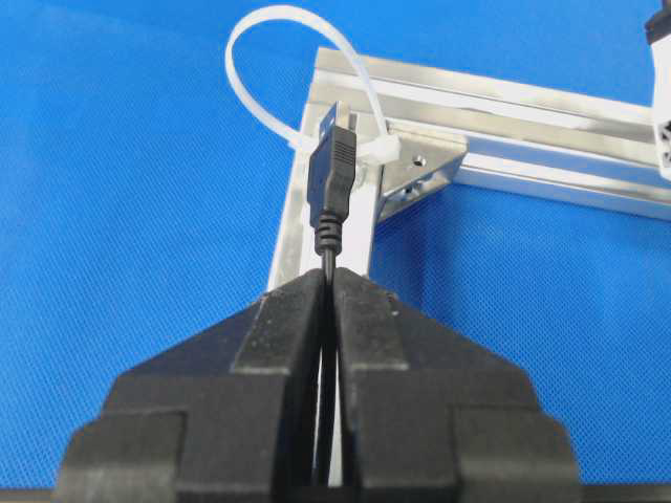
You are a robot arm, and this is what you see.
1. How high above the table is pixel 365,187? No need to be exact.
3 cm
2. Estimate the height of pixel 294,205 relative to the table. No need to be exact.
3 cm
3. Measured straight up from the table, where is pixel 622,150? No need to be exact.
3 cm
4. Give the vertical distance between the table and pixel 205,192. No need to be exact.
0 cm
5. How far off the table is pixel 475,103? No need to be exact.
3 cm
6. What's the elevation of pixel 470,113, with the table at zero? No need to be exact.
3 cm
